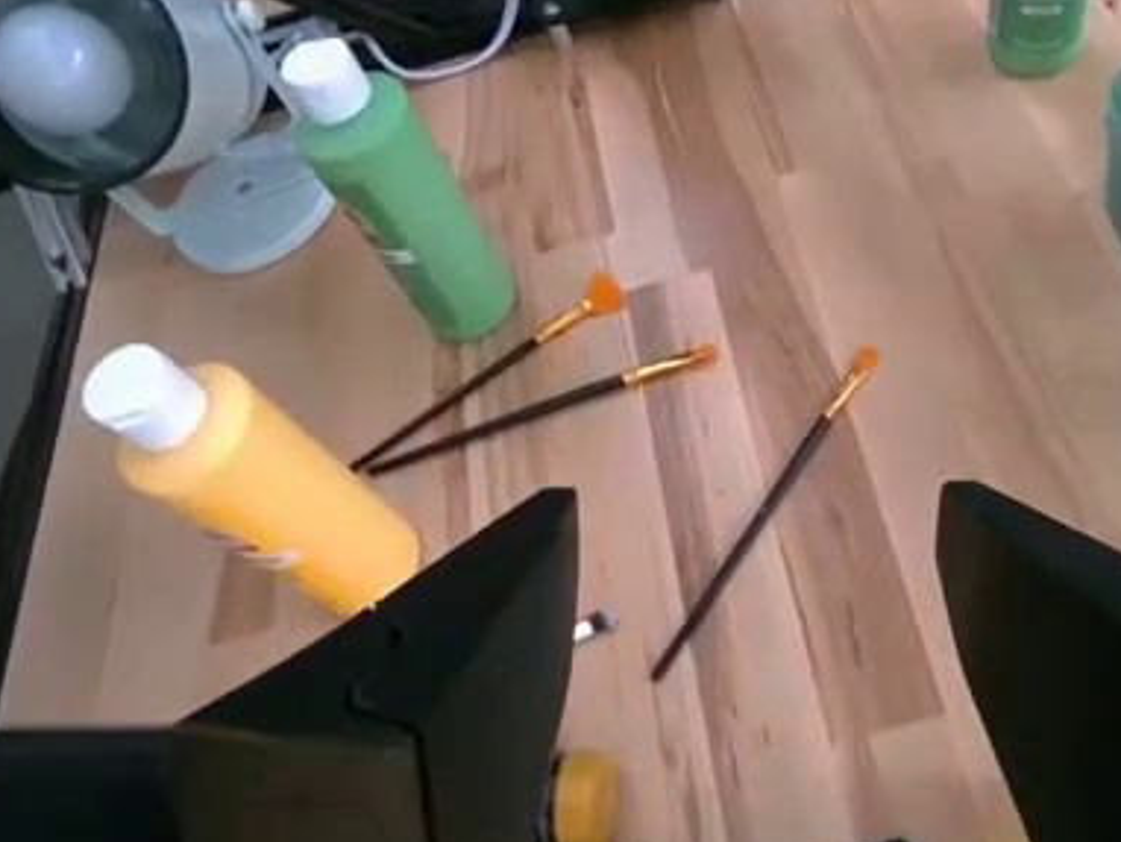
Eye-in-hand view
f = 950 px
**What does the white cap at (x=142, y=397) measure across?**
roughly 0.034 meters

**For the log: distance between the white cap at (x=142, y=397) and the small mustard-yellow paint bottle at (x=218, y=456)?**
roughly 0.030 meters

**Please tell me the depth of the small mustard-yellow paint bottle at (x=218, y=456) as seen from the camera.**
roughly 0.307 meters

